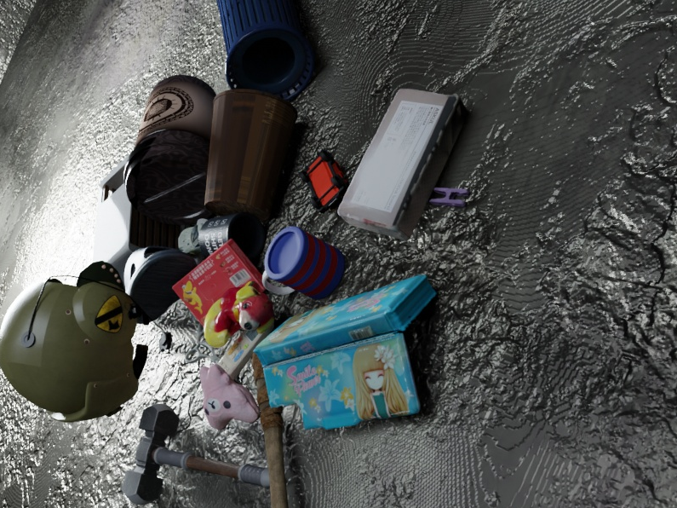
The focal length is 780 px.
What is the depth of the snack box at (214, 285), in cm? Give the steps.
Edges: (190, 311), (252, 262)
Real size across the view ≈ 11.8 cm
Size in the image = √((252 - 190)² + (311 - 262)²) = 79 px
Depth = focal length · real size / size in the image = 780 · 11.8 / 79 = 116.5 cm
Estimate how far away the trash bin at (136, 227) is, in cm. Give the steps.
Edges: (112, 170), (175, 247)
Real size across the view ≈ 17.9 cm
Size in the image = √((175 - 112)² + (247 - 170)²) = 99 px
Depth = focal length · real size / size in the image = 780 · 17.9 / 99 = 141.0 cm
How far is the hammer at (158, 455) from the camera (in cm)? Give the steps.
Edges: (121, 488), (267, 468)
Real size across the view ≈ 20.5 cm
Size in the image = √((267 - 121)² + (488 - 468)²) = 147 px
Depth = focal length · real size / size in the image = 780 · 20.5 / 147 = 108.8 cm
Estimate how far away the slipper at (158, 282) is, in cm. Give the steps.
Edges: (181, 251), (146, 319)
Real size across the view ≈ 12.5 cm
Size in the image = √((181 - 146)² + (319 - 251)²) = 76 px
Depth = focal length · real size / size in the image = 780 · 12.5 / 76 = 128.3 cm
